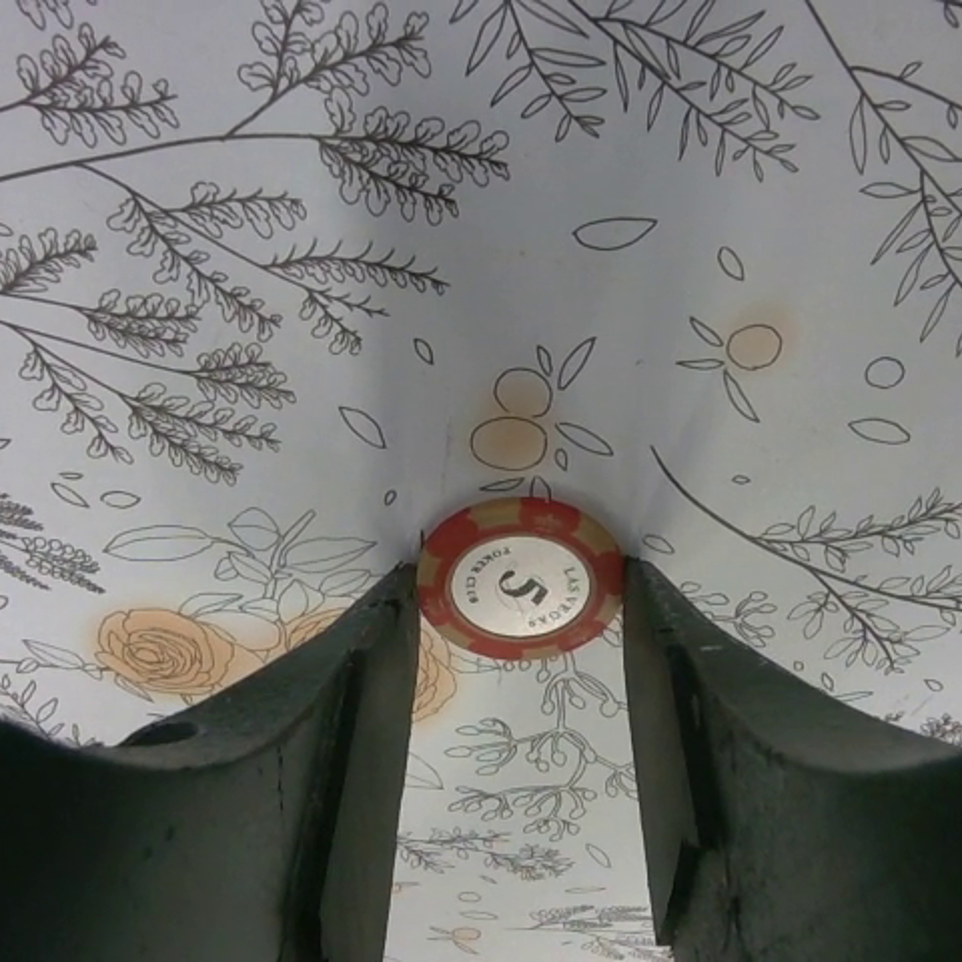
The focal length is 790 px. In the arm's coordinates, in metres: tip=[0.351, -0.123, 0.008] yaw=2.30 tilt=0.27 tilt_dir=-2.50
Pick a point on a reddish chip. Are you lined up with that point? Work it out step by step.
Reddish chip: pixel (520, 580)
Where the gripper would land: (520, 586)
Error right in the picture: about 0.000 m
Error up in the picture: about 0.004 m
Picture right, in the arm's axes = (cos(yaw), sin(yaw)) = (cos(2.30), sin(2.30)) = (-0.666, 0.746)
Picture up, in the arm's axes = (-sin(yaw), cos(yaw)) = (-0.746, -0.666)
Move = error right * picture right + error up * picture up = 0.000 * (-0.666, 0.746) + 0.004 * (-0.746, -0.666) = (-0.003, -0.003) m
Target = tip + move = (0.351, -0.123) + (-0.003, -0.003) = (0.348, -0.126) m
Length of the move = sqrt((-0.003)^2 + (-0.003)^2) = 0.004 m
Lined up (within 0.02 m)? 0.004 < 0.02, so yes
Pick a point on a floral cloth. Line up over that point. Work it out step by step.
Floral cloth: pixel (842, 303)
Where the gripper would land: (520, 586)
Error right in the picture: about 0.049 m
Error up in the picture: about 0.055 m
Picture right, in the arm's axes = (cos(yaw), sin(yaw)) = (cos(2.30), sin(2.30)) = (-0.666, 0.746)
Picture up, in the arm's axes = (-sin(yaw), cos(yaw)) = (-0.746, -0.666)
Move = error right * picture right + error up * picture up = 0.049 * (-0.666, 0.746) + 0.055 * (-0.746, -0.666) = (-0.074, 0.000) m
Target = tip + move = (0.351, -0.123) + (-0.074, 0.000) = (0.277, -0.123) m
Length of the move = sqrt((-0.074)^2 + 0.000^2) = 0.074 m
Lined up before moving (within 0.02 m)? 0.074 >= 0.02, so no
